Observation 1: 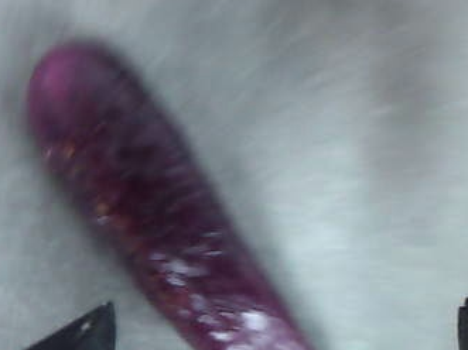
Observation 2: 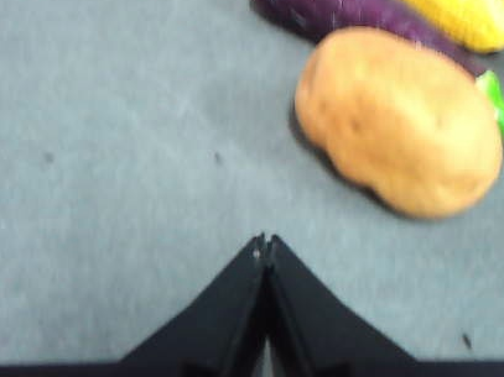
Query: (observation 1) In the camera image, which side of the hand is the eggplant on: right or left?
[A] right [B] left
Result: [B]
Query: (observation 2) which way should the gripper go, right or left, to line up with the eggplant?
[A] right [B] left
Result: [A]
